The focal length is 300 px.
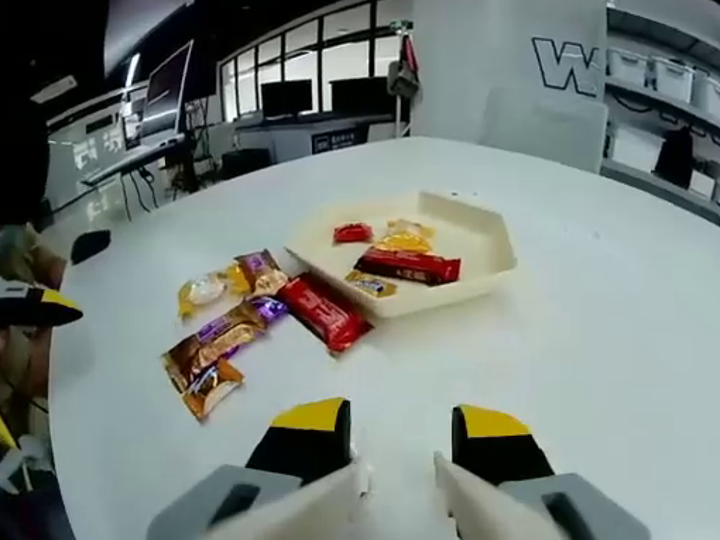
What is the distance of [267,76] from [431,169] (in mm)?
4798

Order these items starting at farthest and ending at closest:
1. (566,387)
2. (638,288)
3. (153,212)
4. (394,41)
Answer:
(394,41) > (153,212) > (638,288) > (566,387)

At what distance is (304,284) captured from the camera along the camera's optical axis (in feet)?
0.780

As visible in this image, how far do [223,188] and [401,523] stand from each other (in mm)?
639

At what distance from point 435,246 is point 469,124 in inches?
90.78

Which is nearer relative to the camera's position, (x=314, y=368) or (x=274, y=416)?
(x=274, y=416)

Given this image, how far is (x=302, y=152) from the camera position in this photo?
207.6cm

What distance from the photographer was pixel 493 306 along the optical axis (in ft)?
0.726

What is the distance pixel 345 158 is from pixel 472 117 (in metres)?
1.904

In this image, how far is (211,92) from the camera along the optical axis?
1.892m

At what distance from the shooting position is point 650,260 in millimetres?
260

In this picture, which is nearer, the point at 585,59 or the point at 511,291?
the point at 511,291

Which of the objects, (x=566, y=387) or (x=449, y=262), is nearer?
(x=566, y=387)

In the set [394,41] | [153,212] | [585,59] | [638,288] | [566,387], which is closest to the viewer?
[566,387]

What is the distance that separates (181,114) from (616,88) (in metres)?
2.461

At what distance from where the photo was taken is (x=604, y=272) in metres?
0.245

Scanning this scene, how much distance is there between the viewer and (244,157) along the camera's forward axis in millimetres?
2268

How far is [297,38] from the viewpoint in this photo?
3335 mm

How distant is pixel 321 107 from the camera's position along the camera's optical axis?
3.630m

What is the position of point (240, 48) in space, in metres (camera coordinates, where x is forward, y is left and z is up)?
(3.822, 2.229, 3.818)

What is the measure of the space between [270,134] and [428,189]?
2.188 m

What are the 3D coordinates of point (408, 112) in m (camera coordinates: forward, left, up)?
(2.368, -0.403, 1.417)

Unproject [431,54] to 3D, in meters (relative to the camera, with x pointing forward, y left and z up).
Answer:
(1.980, -0.544, 1.836)
